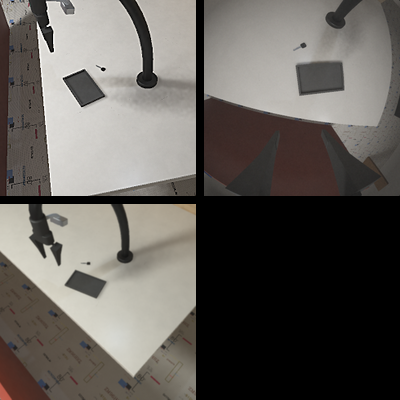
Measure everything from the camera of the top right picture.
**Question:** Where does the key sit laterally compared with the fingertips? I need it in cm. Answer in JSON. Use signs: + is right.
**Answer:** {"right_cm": 1.7}

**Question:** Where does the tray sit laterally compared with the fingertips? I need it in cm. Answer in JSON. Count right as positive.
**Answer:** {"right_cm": 8.5}

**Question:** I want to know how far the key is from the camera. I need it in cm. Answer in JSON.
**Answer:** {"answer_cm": 28.7}

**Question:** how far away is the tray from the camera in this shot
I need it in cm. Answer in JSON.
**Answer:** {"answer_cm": 31.4}

